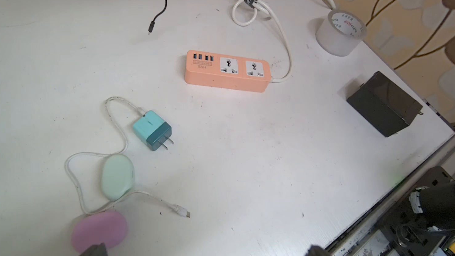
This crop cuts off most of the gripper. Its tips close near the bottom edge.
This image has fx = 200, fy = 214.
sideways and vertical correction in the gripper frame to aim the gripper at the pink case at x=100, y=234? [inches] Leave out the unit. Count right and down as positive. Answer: -4.8, 4.4
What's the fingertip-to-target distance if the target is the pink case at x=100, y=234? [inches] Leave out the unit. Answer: 7.7
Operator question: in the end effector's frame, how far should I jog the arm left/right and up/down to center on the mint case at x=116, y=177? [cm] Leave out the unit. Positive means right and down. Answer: -11.7, 7.3
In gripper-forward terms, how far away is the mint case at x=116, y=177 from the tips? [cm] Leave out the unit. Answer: 15.6
